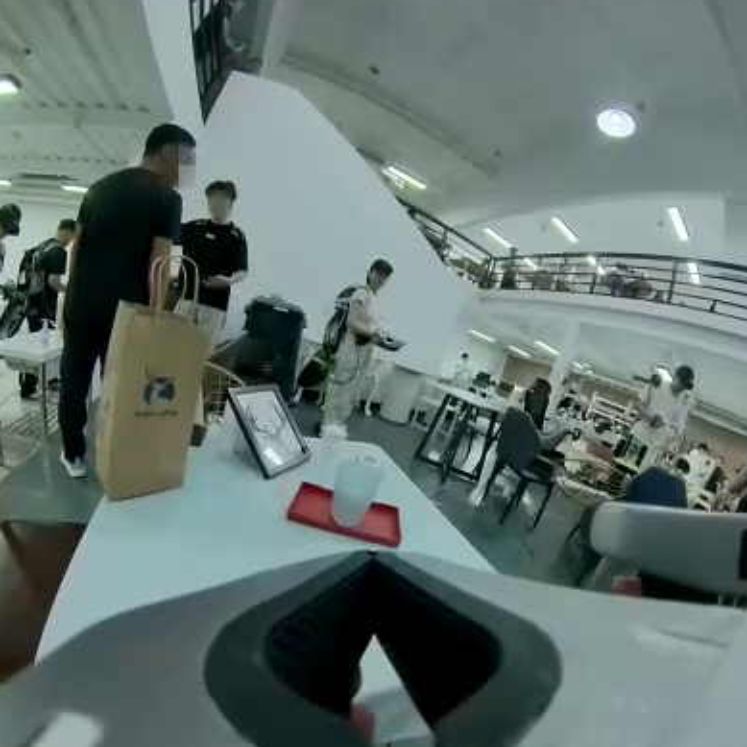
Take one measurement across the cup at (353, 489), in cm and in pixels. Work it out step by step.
Real span ≈ 12.8 cm
Opposite edges: (342, 525), (365, 454)
Span in the image = √((365 − 342)² + (525 − 454)²) = 75 px
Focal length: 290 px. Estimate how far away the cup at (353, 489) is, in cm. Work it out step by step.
Distance from the camera = focal length × real span / span in the image = 290 × 12.8 / 75 = 49.5 cm
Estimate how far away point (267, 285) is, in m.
2.683
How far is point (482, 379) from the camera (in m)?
4.623
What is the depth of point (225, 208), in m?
1.695
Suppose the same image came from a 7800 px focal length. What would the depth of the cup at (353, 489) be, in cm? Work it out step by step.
Distance from the camera = focal length × real span / span in the image = 7800 × 12.8 / 75 = 1331.2 cm
